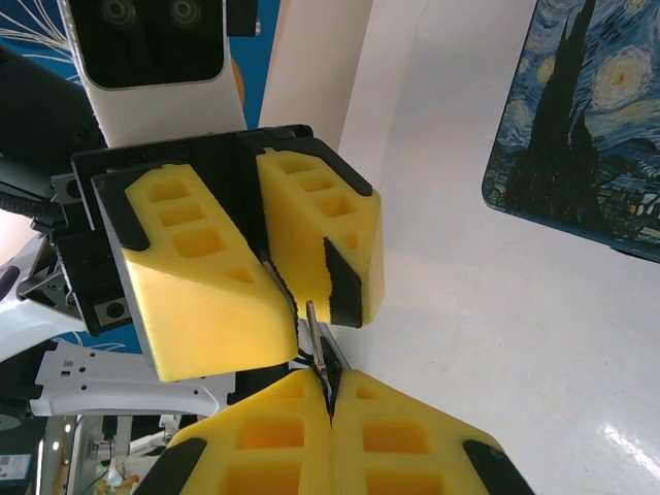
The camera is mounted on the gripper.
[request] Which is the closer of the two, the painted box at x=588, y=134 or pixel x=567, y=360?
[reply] the painted box at x=588, y=134
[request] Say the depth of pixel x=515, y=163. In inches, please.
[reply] 7.8 in
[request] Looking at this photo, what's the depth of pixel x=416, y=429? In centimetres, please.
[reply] 6.9 cm
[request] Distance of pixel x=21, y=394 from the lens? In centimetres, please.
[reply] 37.4 cm
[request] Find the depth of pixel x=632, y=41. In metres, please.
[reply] 0.151 m
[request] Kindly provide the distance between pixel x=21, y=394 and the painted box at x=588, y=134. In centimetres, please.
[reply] 48.1 cm
